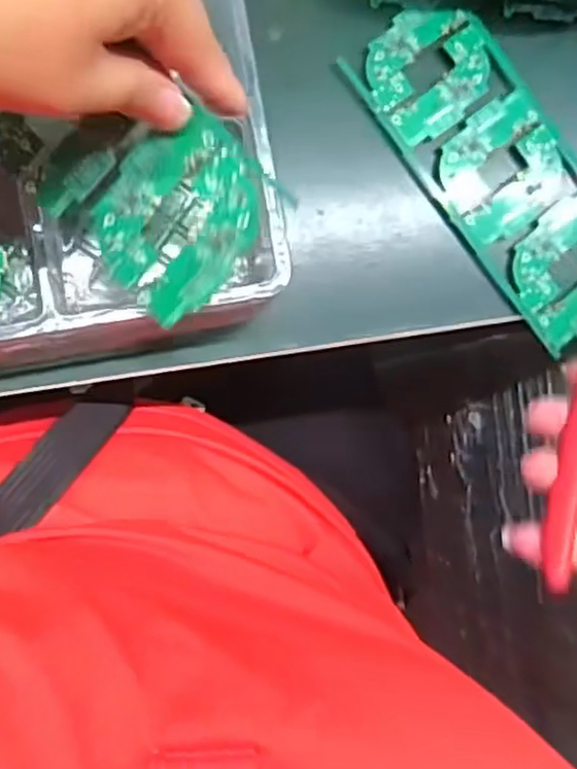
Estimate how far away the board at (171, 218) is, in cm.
26.5
